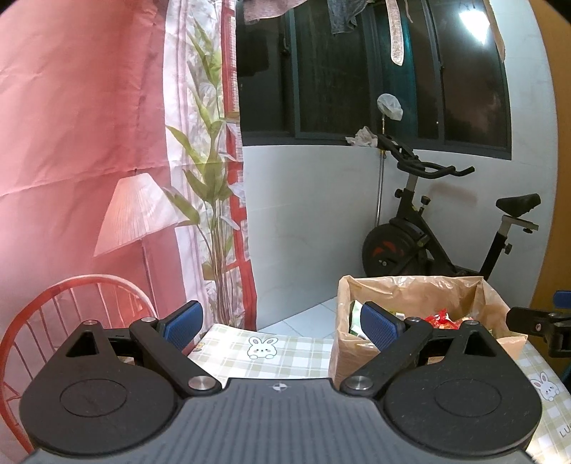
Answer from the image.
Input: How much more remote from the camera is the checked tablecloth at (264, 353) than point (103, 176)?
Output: Approximately 24.1 centimeters
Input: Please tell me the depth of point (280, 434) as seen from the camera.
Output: Approximately 4.3 centimeters
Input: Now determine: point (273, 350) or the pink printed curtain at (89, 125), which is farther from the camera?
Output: Point (273, 350)
